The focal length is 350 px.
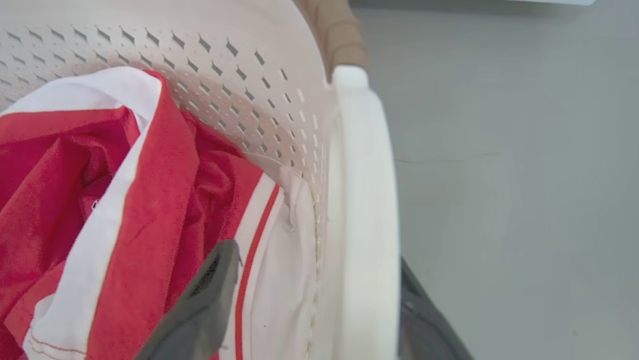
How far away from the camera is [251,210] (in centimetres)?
15.7

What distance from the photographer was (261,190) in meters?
0.163

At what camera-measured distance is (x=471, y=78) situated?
23.8 centimetres

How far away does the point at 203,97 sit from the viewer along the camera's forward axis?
0.162 metres

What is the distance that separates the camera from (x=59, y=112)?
0.150 metres

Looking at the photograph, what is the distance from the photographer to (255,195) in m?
0.161

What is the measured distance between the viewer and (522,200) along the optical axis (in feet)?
0.787

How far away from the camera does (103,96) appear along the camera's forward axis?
0.502 feet

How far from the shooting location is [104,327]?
0.398 ft
